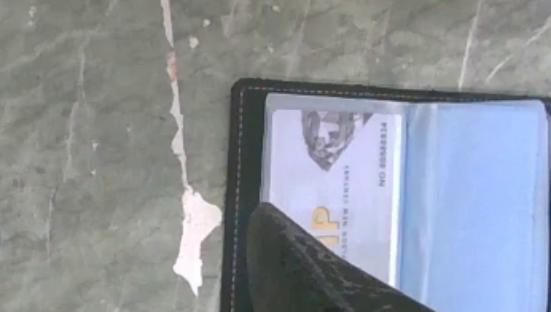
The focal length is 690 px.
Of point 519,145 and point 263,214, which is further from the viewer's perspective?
point 519,145

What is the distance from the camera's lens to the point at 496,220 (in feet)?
0.986

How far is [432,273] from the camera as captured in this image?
11.36 inches

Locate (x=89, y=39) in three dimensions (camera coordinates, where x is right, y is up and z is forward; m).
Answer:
(-0.065, 0.041, 0.231)

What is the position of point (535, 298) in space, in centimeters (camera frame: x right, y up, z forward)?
(10.7, -6.0, 31.5)

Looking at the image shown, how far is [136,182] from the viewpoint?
0.241 m

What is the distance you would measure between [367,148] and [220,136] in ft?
0.189

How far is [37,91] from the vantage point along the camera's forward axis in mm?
224

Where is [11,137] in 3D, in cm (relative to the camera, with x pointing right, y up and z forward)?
(-8.9, 0.6, 22.0)

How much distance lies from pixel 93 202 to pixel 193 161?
0.130ft

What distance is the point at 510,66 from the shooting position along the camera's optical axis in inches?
12.38

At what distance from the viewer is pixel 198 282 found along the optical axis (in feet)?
0.830

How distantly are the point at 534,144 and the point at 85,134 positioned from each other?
188 millimetres

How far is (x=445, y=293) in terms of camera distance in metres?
0.292

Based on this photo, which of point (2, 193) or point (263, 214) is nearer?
point (263, 214)

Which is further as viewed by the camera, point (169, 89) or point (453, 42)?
point (453, 42)

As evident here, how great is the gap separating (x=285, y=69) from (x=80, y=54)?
0.079 m

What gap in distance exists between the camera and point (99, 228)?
9.27 inches

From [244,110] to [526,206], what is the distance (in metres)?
0.132

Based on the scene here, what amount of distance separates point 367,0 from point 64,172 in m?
0.137

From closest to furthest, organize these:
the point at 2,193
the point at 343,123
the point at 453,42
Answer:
the point at 2,193, the point at 343,123, the point at 453,42

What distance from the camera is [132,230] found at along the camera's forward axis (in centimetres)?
24.1

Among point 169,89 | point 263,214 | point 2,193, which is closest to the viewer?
point 263,214
